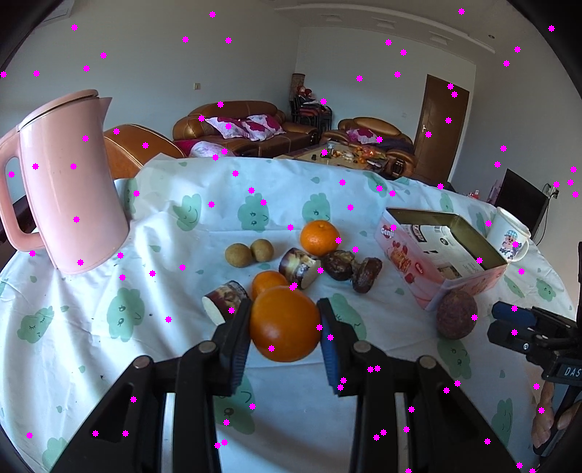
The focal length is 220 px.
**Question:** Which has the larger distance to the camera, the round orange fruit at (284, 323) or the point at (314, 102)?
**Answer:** The point at (314, 102).

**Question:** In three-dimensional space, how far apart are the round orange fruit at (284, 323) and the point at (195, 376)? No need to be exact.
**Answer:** 5 cm.

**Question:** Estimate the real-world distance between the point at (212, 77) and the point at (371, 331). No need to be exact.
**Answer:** 318 cm.

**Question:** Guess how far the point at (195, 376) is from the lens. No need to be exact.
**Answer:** 6 cm.

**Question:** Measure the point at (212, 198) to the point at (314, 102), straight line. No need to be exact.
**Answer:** 415 cm.

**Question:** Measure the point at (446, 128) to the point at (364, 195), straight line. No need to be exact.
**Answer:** 448 cm.

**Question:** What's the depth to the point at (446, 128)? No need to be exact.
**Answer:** 292 cm.

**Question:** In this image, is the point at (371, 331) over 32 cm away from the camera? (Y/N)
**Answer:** N.

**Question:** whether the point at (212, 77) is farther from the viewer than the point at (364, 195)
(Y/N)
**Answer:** Y.

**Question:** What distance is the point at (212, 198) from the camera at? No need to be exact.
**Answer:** 30 cm.

